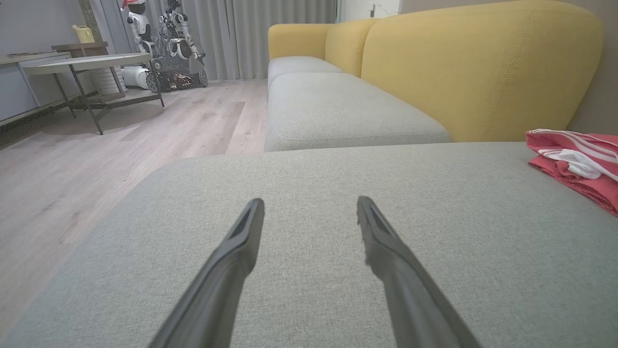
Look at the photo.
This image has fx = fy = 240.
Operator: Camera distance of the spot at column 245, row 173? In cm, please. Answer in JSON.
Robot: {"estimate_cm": 40.9}
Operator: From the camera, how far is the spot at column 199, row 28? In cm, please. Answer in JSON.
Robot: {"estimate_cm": 308.4}
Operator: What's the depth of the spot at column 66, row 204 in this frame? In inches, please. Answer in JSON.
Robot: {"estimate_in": 36.7}
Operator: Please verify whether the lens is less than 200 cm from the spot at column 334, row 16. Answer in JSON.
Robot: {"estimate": false}
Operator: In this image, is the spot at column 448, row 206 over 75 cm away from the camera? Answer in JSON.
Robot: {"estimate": false}
